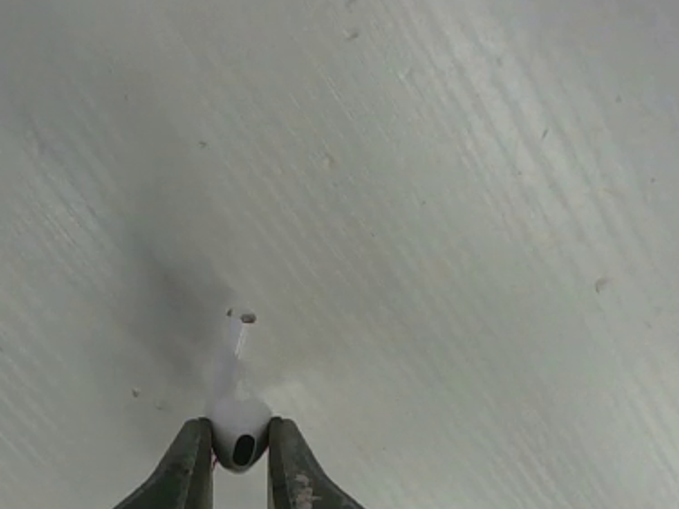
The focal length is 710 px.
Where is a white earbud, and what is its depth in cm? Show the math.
Position in the image: (237, 417)
Edge pixels: (225, 328), (249, 469)
Size in the image = sqrt((249 - 225)^2 + (469 - 328)^2) = 143 px
Actual size ≈ 3.1 cm
Distance = focal length * actual size / size in the image = 710 * 3.1 / 143 = 15.4 cm
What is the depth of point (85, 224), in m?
0.14
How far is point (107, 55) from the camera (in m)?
0.13
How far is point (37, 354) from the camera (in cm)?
15.7
